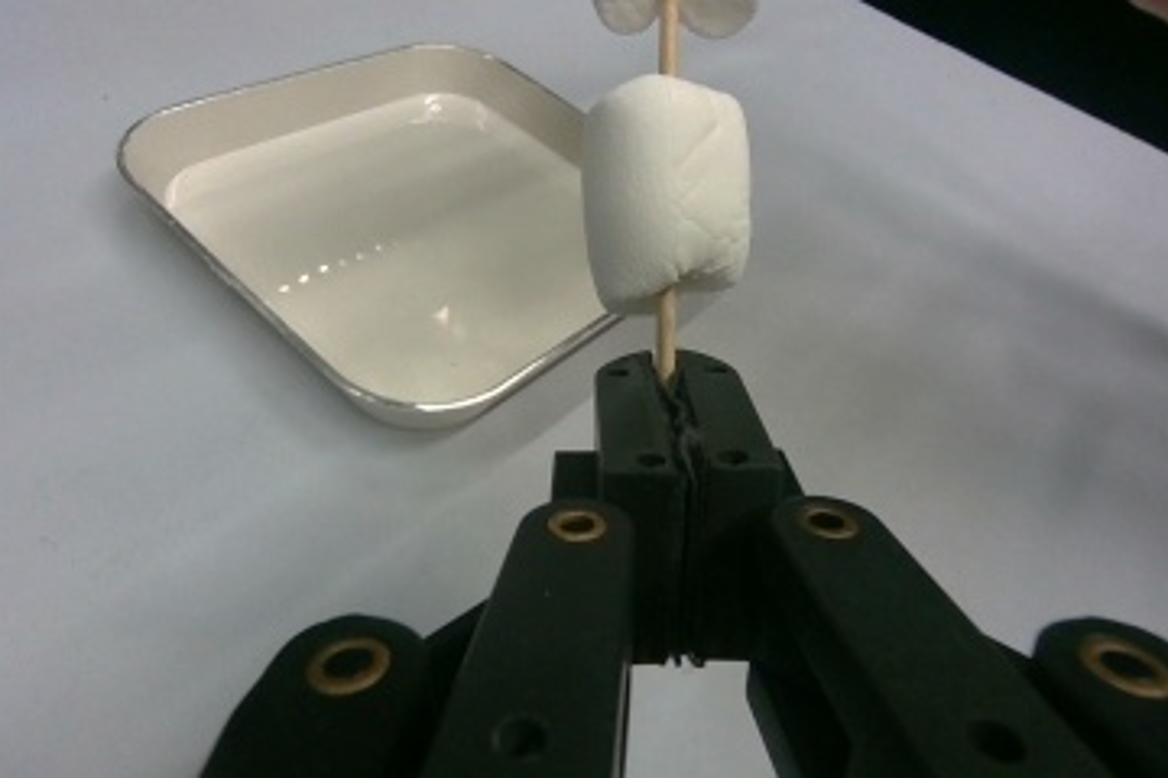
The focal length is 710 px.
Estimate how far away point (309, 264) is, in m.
0.218
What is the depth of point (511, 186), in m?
0.265
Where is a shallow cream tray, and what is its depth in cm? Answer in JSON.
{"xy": [150, 160], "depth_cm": 21.7}
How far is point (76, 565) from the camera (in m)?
0.151
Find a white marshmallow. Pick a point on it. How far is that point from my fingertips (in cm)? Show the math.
Where the fingertips would meet: at (653, 436), depth ≈ 11.4 cm
White marshmallow: at (663, 196), depth ≈ 9.7 cm
Ahead = object depth - fingertip depth = 9.7 - 11.4 = -1.7 cm
Right of the fingertips ≈ 0.0 cm
Down from the fingertips ≈ -3.4 cm
Straight-line distance = √(ahead² + right² + down²) = √((-1.7)² + 0.0² + (-3.4)²) = 3.8 cm
